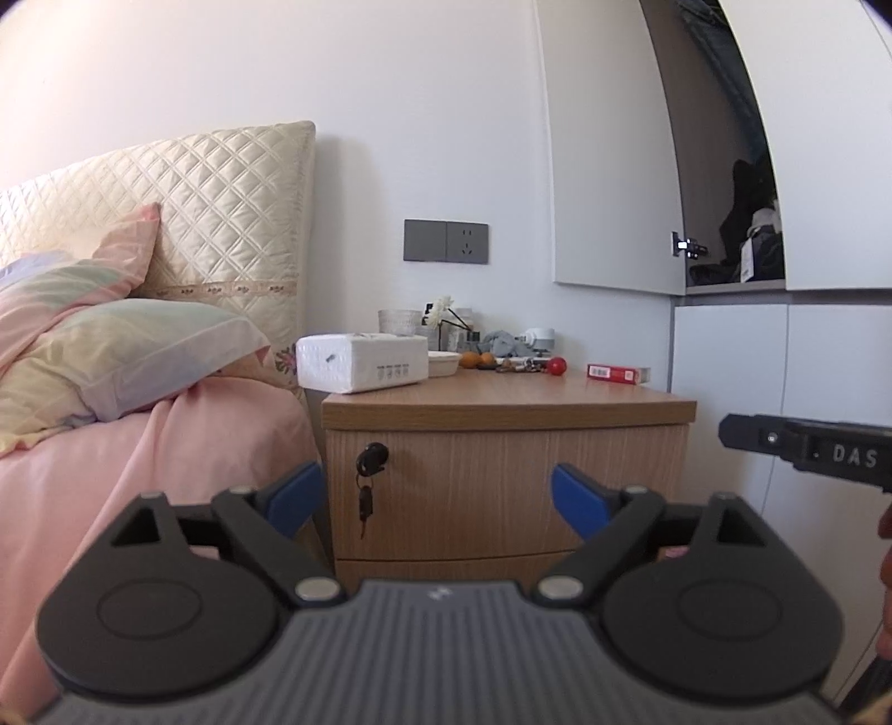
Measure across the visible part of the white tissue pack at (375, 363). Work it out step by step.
True size ≈ 15.8 cm
Edge pixels: (296, 363), (427, 363)
Apparent size = 427 - 296 = 131 px
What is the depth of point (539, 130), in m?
0.81
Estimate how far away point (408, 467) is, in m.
0.39
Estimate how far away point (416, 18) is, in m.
0.74
